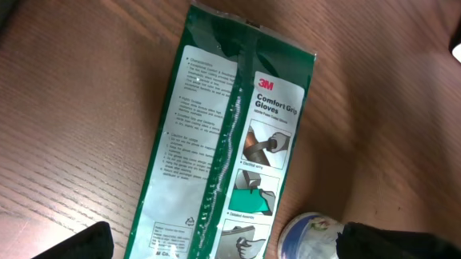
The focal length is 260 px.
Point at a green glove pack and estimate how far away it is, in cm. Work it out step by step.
Pixel: (242, 71)
Endpoints: (154, 144), (285, 178)
Span in pixels = √((285 − 154)² + (178 − 144)²) = 135 px
True span ≈ 13.3 cm
Distance from the camera = focal length × true span / span in pixels = 260 × 13.3 / 135 = 25.6 cm
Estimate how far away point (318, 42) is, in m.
0.282
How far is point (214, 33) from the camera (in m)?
0.239
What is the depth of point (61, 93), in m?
0.210
